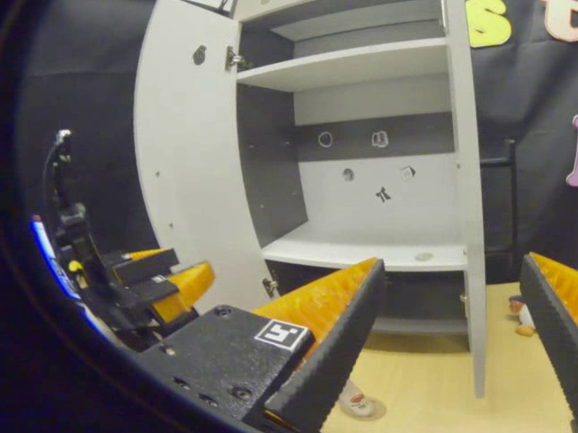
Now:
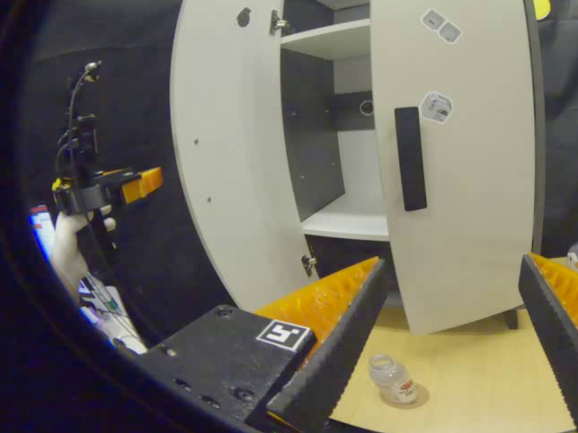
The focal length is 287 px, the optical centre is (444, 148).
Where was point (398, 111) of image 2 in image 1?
moved
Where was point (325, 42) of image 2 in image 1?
[282, 76]
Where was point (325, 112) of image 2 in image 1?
[285, 144]
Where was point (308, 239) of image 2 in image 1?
[269, 264]
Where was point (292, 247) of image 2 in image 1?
[253, 271]
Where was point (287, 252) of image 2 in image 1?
[248, 276]
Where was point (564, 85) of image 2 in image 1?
[526, 110]
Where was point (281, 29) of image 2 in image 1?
[237, 64]
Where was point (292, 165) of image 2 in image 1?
[250, 195]
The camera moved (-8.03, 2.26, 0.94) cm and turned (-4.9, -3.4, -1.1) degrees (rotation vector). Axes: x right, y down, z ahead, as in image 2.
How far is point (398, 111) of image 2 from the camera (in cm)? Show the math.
Match in image 1: it moved, so can't triangulate
Estimated depth ~ 37.0 cm
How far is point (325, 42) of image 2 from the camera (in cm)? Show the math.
Match in image 1: (282, 76)
Lens distortion: too large to triangulate
Estimated depth ~ 54.0 cm
